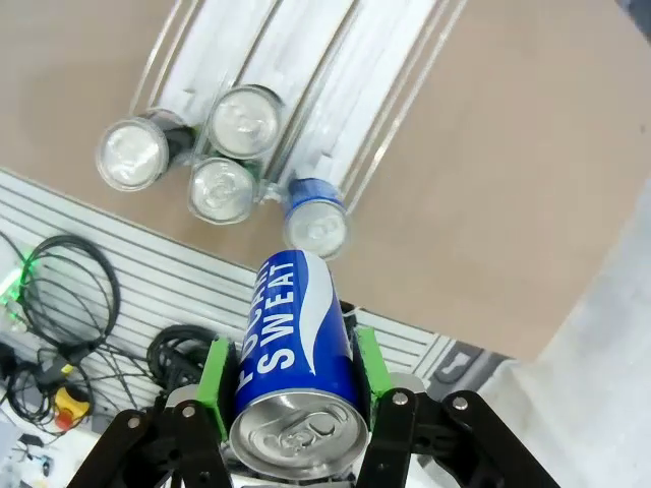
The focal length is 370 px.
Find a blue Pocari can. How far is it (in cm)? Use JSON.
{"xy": [299, 426], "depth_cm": 11.2}
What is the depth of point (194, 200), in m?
0.262
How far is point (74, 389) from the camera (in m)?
0.642
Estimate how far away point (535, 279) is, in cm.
51.1
